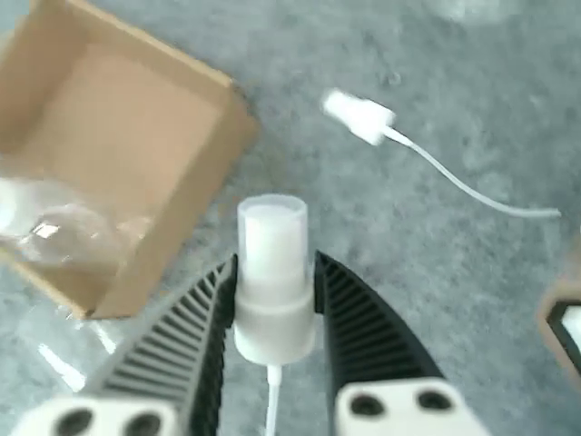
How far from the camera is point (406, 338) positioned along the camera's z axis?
9.3cm

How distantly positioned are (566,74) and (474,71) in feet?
0.167

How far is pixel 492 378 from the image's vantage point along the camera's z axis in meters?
0.214

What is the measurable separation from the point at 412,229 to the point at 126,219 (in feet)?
0.612

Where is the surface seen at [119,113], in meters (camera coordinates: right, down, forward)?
(-0.123, -0.077, 0.296)

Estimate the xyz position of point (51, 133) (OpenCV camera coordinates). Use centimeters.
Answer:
(-17.8, -6.5, 30.7)

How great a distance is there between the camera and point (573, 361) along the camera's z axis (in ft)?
0.682

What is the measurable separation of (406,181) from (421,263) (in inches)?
1.92

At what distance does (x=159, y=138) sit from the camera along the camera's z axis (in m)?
0.284

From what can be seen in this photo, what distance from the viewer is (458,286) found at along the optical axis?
22.5cm

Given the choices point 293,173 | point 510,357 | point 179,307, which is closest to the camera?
point 179,307

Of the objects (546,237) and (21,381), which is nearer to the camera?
(546,237)

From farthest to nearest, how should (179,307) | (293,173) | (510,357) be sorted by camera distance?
(293,173), (510,357), (179,307)

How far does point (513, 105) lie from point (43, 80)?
0.321m

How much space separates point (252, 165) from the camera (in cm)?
25.9

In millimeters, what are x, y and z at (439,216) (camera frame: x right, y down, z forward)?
(85, -2, 233)

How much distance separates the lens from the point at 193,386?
0.082 metres

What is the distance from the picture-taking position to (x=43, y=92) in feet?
1.011

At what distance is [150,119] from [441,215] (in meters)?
0.205

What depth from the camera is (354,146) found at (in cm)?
25.0

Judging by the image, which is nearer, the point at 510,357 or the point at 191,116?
the point at 510,357

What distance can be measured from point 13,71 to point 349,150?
240mm

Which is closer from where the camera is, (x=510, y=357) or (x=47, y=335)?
(x=510, y=357)
